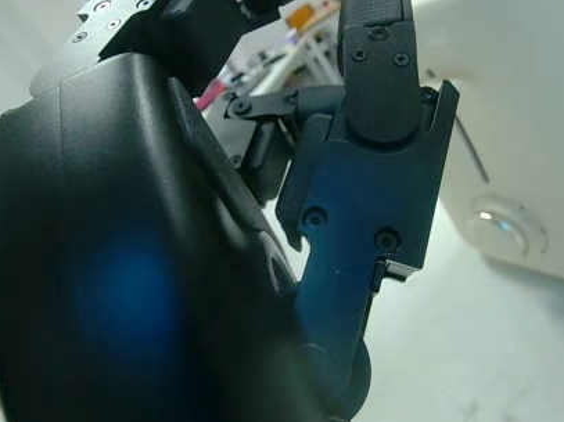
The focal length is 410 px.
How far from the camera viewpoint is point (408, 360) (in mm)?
236

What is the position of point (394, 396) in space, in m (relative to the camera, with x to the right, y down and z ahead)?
(0.059, 0.096, 0.225)

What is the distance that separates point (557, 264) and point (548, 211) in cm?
3.5

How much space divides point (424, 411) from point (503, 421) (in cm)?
3.7

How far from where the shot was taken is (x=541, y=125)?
0.15 metres

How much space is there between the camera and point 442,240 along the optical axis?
289 mm

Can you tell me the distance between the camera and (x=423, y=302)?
0.26 m

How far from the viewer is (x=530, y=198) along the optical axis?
0.18 metres

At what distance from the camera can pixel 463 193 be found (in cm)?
21.3

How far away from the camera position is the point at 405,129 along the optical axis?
0.06 meters

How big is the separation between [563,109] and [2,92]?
8.152ft

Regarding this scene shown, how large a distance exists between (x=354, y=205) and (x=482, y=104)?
13.4 cm

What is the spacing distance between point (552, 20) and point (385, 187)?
0.12 meters

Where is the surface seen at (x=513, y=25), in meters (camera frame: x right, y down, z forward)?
(0.081, -0.065, 0.135)

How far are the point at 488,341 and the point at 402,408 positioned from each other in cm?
5.5

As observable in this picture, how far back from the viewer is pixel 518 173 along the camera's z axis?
176mm

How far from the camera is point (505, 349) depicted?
0.676ft

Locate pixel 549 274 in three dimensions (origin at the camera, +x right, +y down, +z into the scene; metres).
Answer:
(0.143, 0.034, 0.220)
